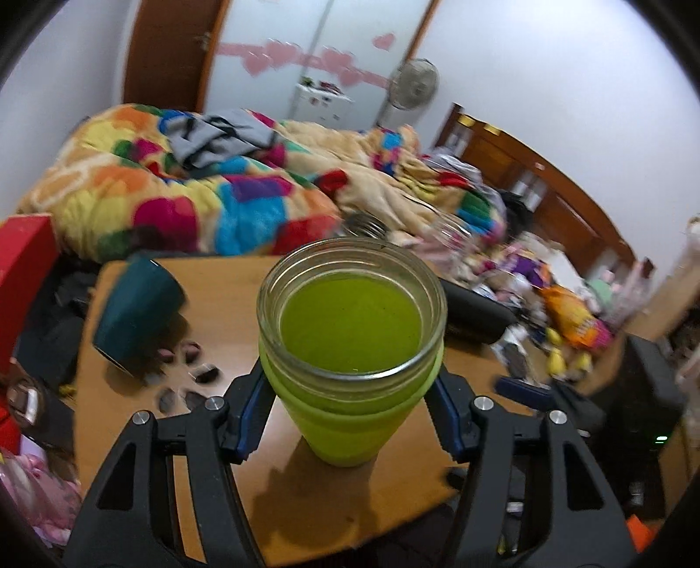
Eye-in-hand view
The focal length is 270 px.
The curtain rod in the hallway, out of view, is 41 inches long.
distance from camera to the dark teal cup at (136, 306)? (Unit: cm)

The dark teal cup at (136, 306) sits about 16.0 cm away.

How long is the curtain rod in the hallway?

41 inches

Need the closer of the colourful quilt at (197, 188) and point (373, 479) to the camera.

Pretty sure it's point (373, 479).

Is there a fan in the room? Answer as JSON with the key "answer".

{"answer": "yes"}

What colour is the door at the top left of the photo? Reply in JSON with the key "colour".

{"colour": "brown"}

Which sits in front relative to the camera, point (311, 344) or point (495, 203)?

Point (311, 344), I think.

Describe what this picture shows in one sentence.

A black gripper is around a lime-green cup above a wooden table, with another cup lying on its side and a messy bed with a colourful quilt behind.

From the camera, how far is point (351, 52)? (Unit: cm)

The depth is 149.8 cm.

